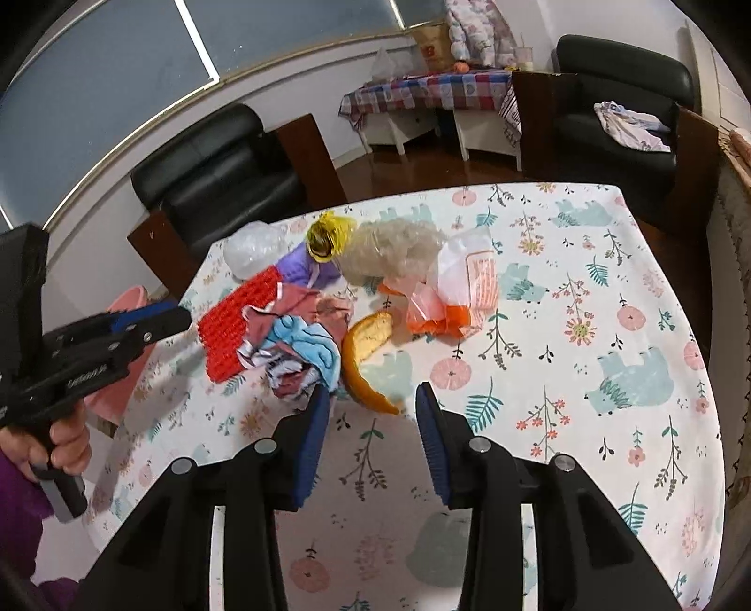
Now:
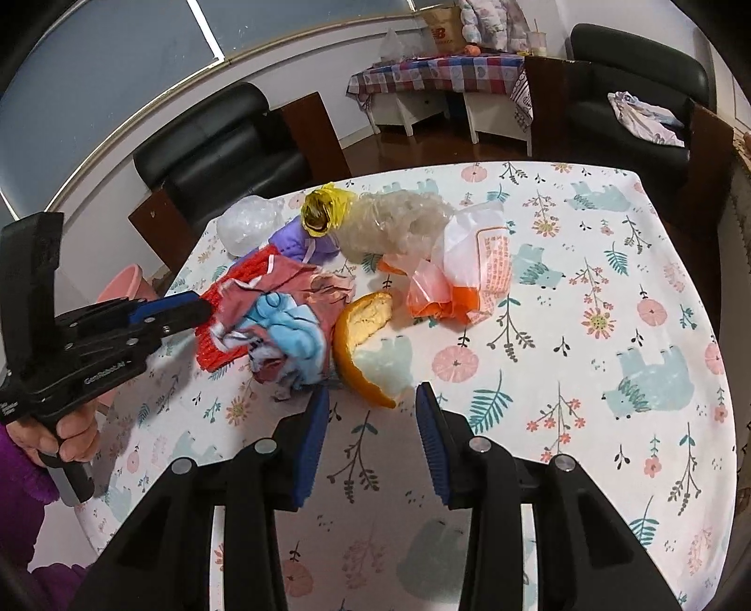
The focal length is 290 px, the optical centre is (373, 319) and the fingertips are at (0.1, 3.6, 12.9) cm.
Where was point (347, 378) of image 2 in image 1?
[354, 389]
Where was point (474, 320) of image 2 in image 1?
[466, 334]
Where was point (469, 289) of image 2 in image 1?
[461, 307]
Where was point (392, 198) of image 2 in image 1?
[390, 226]
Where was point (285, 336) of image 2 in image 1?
[308, 349]
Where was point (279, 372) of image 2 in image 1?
[301, 385]
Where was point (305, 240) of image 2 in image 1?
[310, 265]
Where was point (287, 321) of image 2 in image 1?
[306, 338]
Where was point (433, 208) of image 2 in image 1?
[427, 236]
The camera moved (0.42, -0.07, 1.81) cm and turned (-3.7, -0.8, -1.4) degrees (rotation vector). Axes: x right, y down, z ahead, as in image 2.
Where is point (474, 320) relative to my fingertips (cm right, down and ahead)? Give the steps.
In image 1: (466, 334)
Lens distortion: small
Corrected for the turn = (466, 334) rotated by (3.7, 0.8, 1.4) degrees = (470, 318)
Parallax in x = 470 - 474 = -4 px, too small to triangulate
Depth ≈ 13.6 cm
Right of the camera ≈ 4.9 cm
Down from the camera ≈ 0.0 cm
From the fingertips = (right, down, depth) - fingertips = (4.9, 0.0, 13.6) - (0.1, 3.6, 12.9) = (4.8, -3.6, 0.7) cm
Between the fingers? no
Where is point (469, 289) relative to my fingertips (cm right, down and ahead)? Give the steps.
In image 1: (461, 307)
Lens distortion: small
Corrected for the turn = (461, 307) rotated by (3.7, 0.8, 1.4) degrees = (466, 290)
Parallax in x = 466 - 469 = -3 px, too small to triangulate
Depth ≈ 12.6 cm
Right of the camera ≈ 4.3 cm
Down from the camera ≈ -1.4 cm
From the fingertips = (right, down, depth) - fingertips = (4.3, -1.4, 12.6) - (0.1, 3.6, 12.9) = (4.2, -5.0, -0.3) cm
Between the fingers? no
